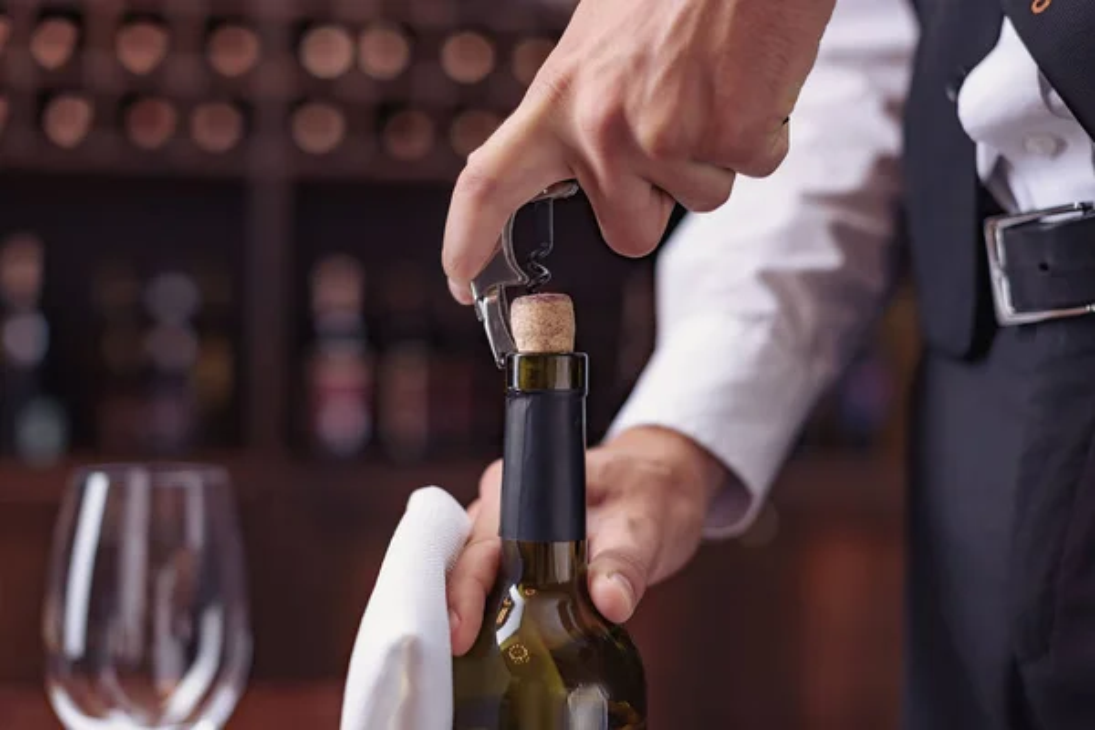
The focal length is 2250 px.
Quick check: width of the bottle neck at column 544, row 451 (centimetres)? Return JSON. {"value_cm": 2.9}
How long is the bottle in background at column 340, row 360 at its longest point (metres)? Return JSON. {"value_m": 0.263}
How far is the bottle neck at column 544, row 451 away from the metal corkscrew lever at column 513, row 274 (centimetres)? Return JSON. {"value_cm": 7.4}
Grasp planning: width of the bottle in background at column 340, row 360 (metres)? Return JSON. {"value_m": 0.085}
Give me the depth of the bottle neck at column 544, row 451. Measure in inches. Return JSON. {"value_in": 32.3}
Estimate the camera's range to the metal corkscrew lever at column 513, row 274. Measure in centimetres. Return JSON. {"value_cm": 85.2}
